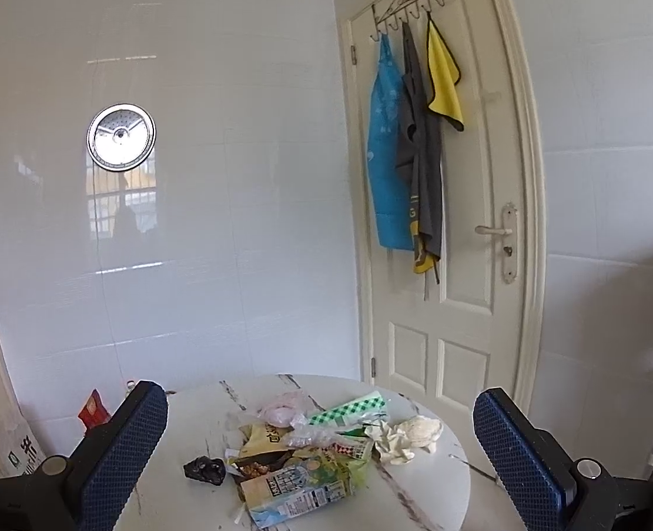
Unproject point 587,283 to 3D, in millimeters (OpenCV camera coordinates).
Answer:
(679, 38, 793)

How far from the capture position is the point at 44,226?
1.08 metres

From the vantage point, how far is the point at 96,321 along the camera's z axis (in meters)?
1.21

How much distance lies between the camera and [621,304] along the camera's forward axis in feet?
2.32

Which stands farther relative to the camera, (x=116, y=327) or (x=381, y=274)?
(x=381, y=274)

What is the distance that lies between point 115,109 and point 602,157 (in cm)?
157.6

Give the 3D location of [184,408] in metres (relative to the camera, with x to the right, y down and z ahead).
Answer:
(-0.249, 0.248, 0.583)

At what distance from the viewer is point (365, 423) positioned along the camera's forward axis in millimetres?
482

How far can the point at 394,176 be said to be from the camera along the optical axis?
1.32 meters

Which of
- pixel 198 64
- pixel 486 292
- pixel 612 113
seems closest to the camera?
pixel 612 113

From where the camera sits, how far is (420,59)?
117.8 centimetres

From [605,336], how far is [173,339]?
57.85 inches

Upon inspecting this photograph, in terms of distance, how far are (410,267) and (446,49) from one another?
2.750 feet

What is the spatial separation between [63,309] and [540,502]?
58.67 inches

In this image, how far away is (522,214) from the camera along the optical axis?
3.131ft

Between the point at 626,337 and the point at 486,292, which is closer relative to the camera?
the point at 626,337

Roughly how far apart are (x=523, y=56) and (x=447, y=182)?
0.52 m

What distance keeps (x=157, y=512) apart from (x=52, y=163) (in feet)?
4.24

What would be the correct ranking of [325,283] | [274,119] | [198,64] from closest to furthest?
[198,64], [274,119], [325,283]

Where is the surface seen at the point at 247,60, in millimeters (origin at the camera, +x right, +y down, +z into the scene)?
(-335, -888, 1410)

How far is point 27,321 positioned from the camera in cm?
105.3

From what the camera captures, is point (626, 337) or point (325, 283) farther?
point (325, 283)

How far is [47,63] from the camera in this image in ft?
3.23
